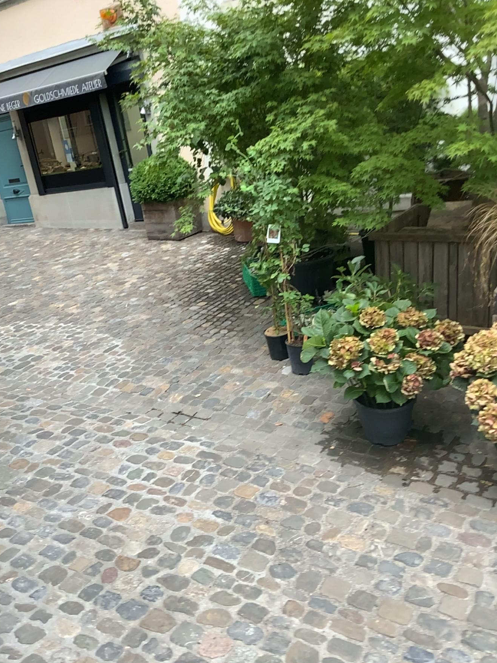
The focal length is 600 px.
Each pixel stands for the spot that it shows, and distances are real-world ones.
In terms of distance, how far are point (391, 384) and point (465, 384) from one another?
36 centimetres

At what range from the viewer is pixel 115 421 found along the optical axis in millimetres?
3564

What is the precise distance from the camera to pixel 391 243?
165 inches

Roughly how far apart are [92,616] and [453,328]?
1949 millimetres

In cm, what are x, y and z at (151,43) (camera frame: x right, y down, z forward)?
(-67, -200, 418)

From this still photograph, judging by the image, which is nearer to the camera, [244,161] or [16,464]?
[16,464]

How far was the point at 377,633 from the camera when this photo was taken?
1918 mm

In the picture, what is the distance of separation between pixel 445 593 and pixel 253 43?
10.7 feet

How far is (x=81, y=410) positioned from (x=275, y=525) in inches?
69.2

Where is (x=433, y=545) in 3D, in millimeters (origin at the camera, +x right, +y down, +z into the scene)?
(699, 807, 2276)

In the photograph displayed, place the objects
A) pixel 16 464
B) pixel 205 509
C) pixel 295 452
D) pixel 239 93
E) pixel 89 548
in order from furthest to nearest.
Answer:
pixel 239 93, pixel 16 464, pixel 295 452, pixel 205 509, pixel 89 548

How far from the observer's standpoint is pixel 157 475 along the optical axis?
295cm

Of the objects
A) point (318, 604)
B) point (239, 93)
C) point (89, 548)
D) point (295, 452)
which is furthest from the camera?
point (239, 93)

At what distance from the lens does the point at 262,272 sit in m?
4.09

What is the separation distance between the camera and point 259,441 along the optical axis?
10.4 ft

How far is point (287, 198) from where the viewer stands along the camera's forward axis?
3.68m

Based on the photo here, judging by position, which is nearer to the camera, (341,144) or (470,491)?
(470,491)

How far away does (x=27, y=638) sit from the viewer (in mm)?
2055

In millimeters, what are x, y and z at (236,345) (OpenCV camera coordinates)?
(-90, 103, 4504)

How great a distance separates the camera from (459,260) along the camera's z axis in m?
3.97

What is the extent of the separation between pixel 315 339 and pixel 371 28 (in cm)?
147

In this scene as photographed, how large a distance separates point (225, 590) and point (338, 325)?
1354 millimetres

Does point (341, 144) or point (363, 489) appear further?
point (341, 144)
